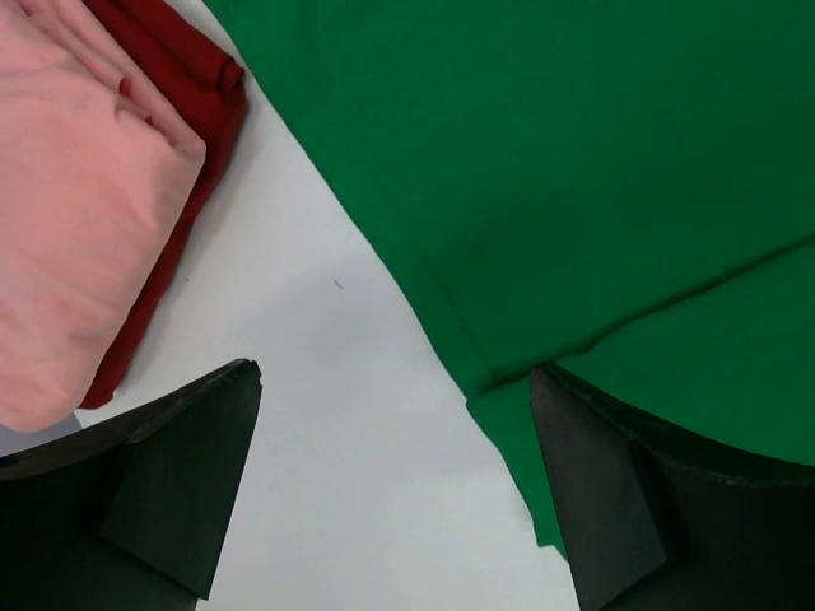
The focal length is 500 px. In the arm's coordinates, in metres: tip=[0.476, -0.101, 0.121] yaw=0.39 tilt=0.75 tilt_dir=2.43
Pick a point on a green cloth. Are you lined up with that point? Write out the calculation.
Green cloth: pixel (558, 168)
Spot straight below the gripper: (478, 302)
Offset right in the picture ≈ 0.033 m
Offset up in the picture ≈ 0.060 m
Picture right, in the arm's axes = (cos(yaw), sin(yaw)) = (cos(0.39), sin(0.39)) = (0.925, 0.380)
Picture up, in the arm's axes = (-sin(yaw), cos(yaw)) = (-0.380, 0.925)
Move = offset right × picture right + offset up × picture up = 0.033 × (0.925, 0.380) + 0.060 × (-0.380, 0.925) = (0.008, 0.068) m
New position = tip + move = (0.476, -0.101) + (0.008, 0.068) = (0.484, -0.033) m
Length of the move = √(0.008² + 0.068²) = 0.068 m
Lined up (within 0.02 m)? 0.068 ≥ 0.02, so no
